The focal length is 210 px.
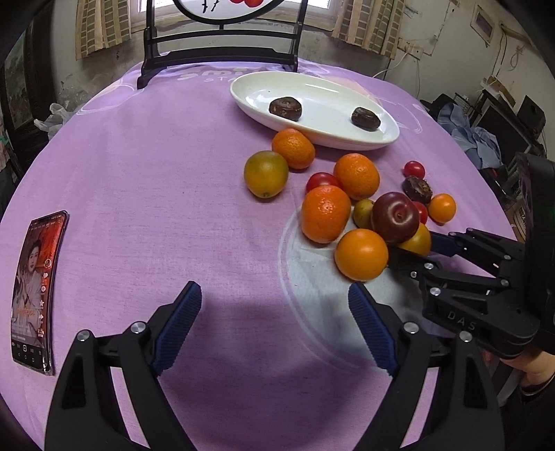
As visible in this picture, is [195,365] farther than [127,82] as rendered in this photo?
No

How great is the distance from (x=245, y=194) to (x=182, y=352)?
133 mm

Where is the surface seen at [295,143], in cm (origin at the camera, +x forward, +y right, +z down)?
(18.1, 1.9, -7.6)

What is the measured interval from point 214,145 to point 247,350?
0.198 m

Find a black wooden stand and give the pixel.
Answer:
[222,52]

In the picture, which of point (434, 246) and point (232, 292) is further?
point (434, 246)

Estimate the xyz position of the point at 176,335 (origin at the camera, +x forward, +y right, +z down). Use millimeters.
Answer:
(77, -43, 47)

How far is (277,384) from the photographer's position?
0.103 metres

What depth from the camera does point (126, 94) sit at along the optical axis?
0.935ft

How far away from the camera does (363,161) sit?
17.1 cm

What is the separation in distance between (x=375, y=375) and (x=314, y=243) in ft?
0.367

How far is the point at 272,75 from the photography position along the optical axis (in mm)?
312

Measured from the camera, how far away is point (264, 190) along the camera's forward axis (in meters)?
0.166

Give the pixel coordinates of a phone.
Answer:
[33,288]

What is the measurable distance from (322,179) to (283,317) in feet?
0.371

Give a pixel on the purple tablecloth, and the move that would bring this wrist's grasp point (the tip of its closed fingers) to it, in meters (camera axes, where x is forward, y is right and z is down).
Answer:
(156, 180), offset (0.045, -0.110, -0.079)

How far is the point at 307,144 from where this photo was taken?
18.5 centimetres

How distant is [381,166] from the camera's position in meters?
0.242

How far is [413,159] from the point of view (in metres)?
0.274
